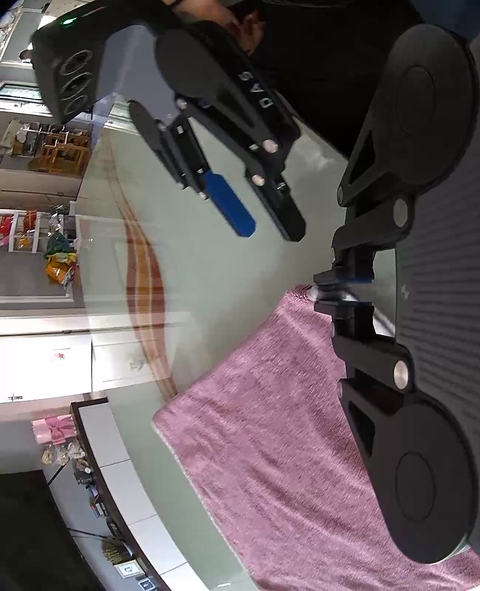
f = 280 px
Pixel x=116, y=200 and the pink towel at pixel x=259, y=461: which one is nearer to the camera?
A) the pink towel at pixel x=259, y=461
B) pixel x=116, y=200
A
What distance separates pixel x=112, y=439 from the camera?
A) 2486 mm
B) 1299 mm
B
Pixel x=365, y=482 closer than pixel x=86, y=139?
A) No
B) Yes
B
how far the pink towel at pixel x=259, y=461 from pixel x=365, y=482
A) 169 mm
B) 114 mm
B
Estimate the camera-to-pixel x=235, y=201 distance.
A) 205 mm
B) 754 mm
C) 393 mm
A
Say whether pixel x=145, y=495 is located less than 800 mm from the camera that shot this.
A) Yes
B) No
B
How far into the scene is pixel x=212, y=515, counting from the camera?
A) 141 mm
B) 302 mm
B
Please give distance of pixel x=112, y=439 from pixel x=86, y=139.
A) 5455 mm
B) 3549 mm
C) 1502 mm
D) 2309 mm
B
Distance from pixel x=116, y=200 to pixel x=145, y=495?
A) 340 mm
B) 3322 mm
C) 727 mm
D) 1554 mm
D
